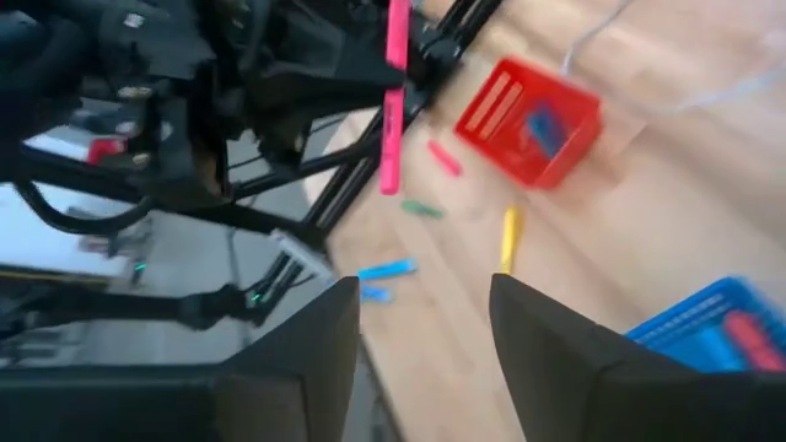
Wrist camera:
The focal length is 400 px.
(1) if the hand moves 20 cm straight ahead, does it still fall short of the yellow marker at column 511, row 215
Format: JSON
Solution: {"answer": true}
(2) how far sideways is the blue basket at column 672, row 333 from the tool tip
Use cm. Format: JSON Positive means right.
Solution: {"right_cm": 22.4}
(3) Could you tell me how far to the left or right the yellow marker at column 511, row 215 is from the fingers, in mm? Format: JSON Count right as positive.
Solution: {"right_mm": 138}
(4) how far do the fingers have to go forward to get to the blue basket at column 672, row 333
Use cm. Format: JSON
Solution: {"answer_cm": 17.8}
